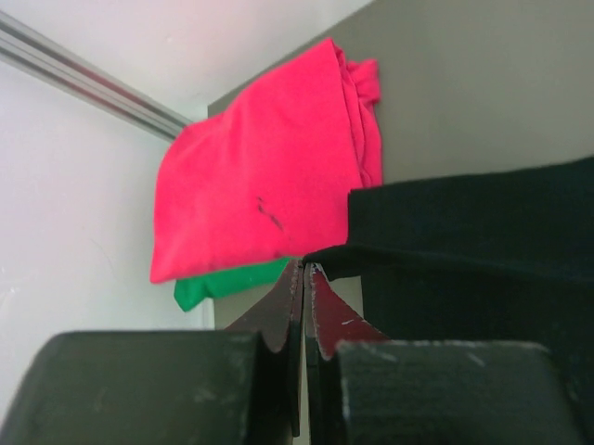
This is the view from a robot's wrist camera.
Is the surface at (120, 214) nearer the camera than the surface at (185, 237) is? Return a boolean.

False

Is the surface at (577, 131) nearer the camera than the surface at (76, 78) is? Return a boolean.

True

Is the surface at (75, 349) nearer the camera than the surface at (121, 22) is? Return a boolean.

True

